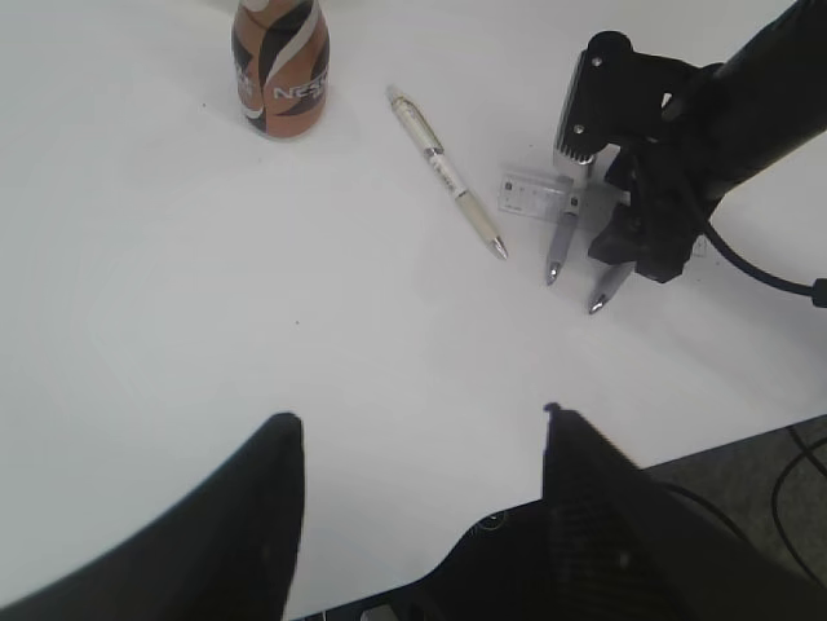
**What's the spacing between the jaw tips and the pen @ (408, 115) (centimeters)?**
37.1 centimeters

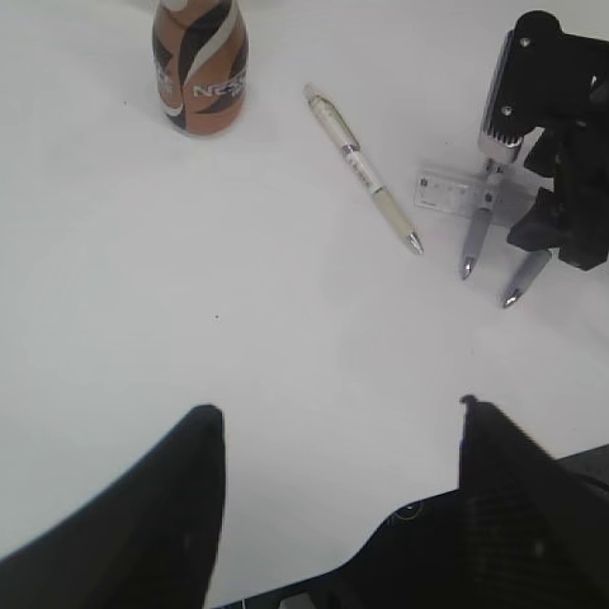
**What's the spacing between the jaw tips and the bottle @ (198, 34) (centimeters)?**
28.6 centimeters

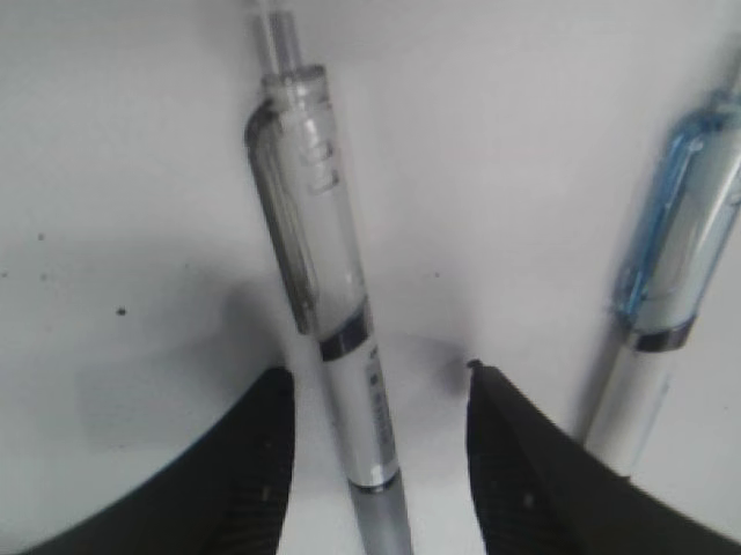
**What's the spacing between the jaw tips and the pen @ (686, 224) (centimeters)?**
7.1 centimeters

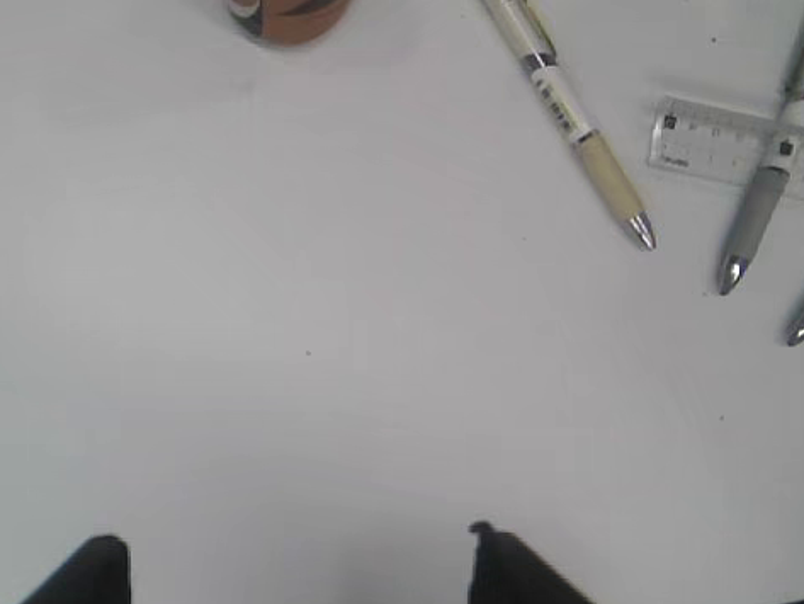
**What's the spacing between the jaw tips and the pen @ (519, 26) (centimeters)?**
30.2 centimeters

